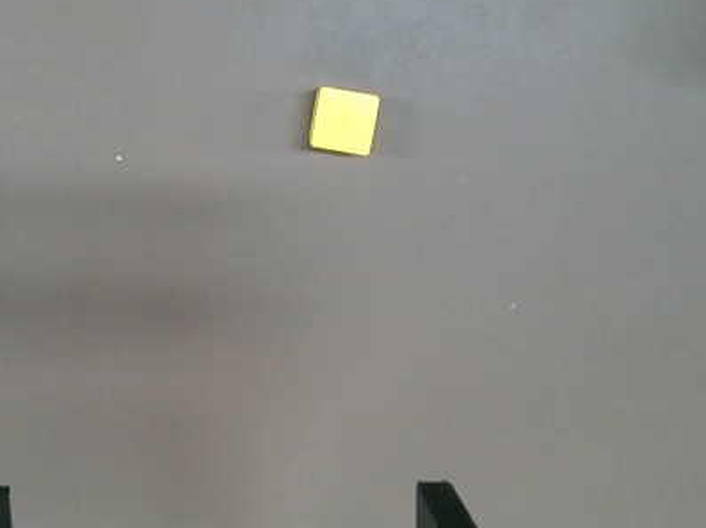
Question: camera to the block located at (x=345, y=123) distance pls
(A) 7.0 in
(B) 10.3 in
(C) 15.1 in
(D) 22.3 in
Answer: (D) 22.3 in

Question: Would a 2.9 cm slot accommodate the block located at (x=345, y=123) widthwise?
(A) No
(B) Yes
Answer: (A) No

